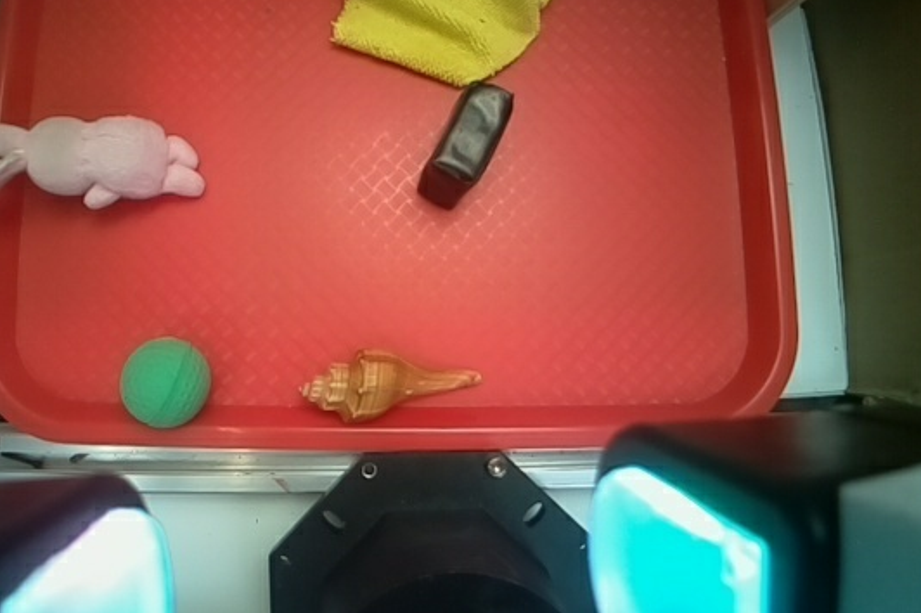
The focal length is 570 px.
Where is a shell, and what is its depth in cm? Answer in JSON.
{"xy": [379, 383], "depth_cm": 25.5}
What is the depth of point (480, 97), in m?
0.257
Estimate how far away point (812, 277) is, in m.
0.287
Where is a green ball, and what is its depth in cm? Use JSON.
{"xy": [167, 380], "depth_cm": 24.9}
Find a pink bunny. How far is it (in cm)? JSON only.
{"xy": [94, 156], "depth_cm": 25.0}
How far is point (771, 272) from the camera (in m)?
0.276
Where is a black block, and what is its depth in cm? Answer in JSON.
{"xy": [468, 144], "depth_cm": 25.6}
